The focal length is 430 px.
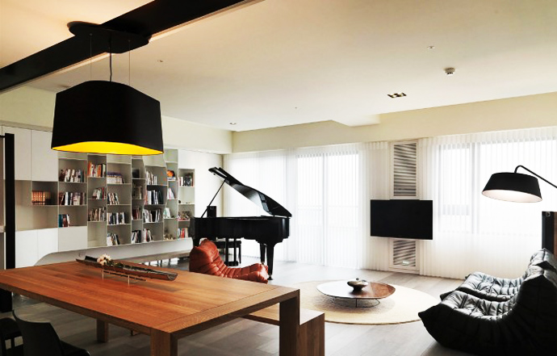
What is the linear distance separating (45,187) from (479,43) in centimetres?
653

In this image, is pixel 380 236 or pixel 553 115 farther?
pixel 380 236

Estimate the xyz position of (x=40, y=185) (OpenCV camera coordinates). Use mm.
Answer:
(-3820, 117, 6887)

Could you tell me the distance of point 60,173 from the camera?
6996 mm

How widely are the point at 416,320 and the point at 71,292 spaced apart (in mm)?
3791

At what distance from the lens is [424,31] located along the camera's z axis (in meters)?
3.80

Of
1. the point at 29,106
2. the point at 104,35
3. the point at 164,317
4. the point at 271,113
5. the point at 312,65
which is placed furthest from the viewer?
the point at 271,113

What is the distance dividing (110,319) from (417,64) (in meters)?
4.01

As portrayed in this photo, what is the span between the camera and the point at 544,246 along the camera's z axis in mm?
5449

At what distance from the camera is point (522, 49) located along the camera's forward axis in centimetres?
428

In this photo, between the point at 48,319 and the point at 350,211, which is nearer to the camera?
the point at 48,319

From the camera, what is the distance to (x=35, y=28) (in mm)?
3777

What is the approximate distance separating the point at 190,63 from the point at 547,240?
15.9 ft

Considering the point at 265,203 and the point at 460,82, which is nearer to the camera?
the point at 460,82

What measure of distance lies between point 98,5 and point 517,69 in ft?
14.7

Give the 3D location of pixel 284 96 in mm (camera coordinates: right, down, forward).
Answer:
(89, -1192, 6266)

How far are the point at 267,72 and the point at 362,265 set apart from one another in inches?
191

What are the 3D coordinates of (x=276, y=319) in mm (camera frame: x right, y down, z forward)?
(-16, 1110, 3369)

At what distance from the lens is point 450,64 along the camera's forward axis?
188 inches

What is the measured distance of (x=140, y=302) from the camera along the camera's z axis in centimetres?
258

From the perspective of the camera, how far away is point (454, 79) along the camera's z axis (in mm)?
5375

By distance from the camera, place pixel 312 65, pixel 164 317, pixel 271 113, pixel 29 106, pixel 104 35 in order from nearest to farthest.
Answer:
pixel 164 317 → pixel 104 35 → pixel 312 65 → pixel 29 106 → pixel 271 113

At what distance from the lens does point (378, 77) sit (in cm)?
525
